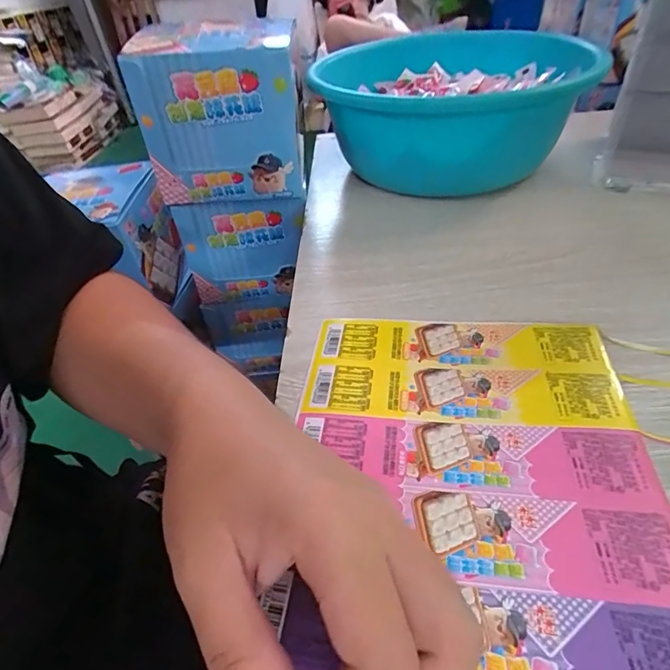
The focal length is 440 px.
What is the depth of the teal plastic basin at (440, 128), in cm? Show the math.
Endpoints: (305, 83), (610, 56)
Real span ≈ 31.7 cm
Span in the image = √((610 - 305)² + (83 - 56)²) = 306 px
Distance = focal length × real span / span in the image = 440 × 31.7 / 306 = 45.6 cm
